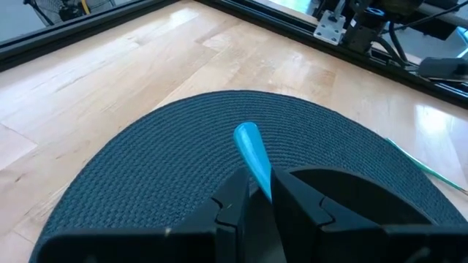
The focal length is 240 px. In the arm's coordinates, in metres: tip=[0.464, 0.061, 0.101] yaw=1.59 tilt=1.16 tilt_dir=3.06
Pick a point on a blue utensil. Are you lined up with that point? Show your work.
Blue utensil: at (247, 136)
Where the gripper would land, going straight down: (219, 251)
Error right in the image ≈ -0.004 m
Error up in the image ≈ 0.025 m
Image right, in the arm's axes = (cos(yaw), sin(yaw)) = (cos(1.59), sin(1.59)) = (-0.019, 1.000)
Image up, in the arm's axes = (-sin(yaw), cos(yaw)) = (-1.000, -0.019)
Move = error right · image right + error up · image up = -0.004 · (-0.019, 1.000) + 0.025 · (-1.000, -0.019) = (-0.025, -0.004) m
Goal = tip + move = (0.464, 0.061) + (-0.025, -0.004) = (0.439, 0.057) m
Distance to move = √((-0.025)² + (-0.004)²) = 0.025 m
Lined up (within 0.02 m)? 0.025 ≥ 0.02, so no
